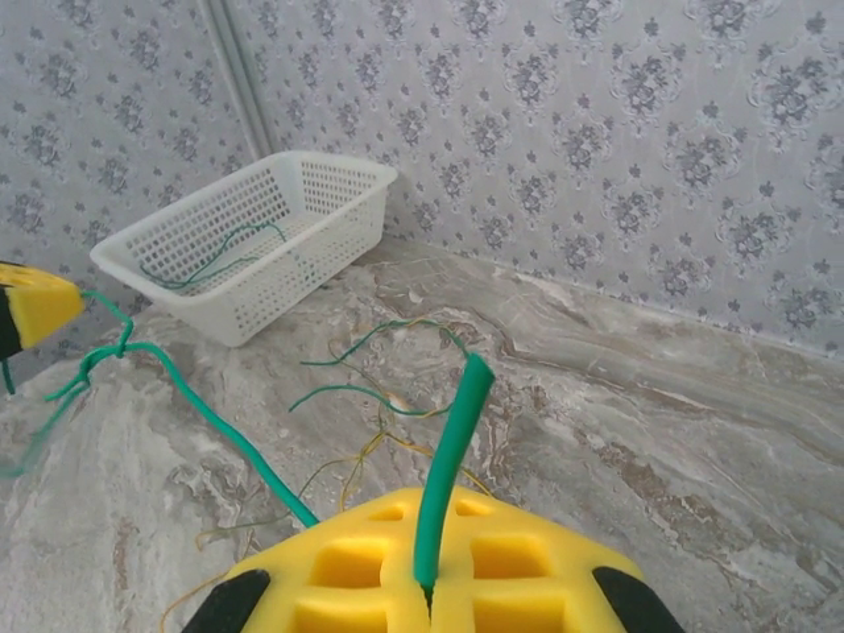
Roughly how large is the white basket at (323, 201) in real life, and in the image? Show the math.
Actual size ≈ 34.0 cm
Opposite edges: (155, 301), (396, 173)
Apparent size = √((396 - 155)² + (301 - 173)²) = 273 px
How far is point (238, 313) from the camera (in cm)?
57.8
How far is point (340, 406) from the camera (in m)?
0.52
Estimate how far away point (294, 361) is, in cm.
58.5
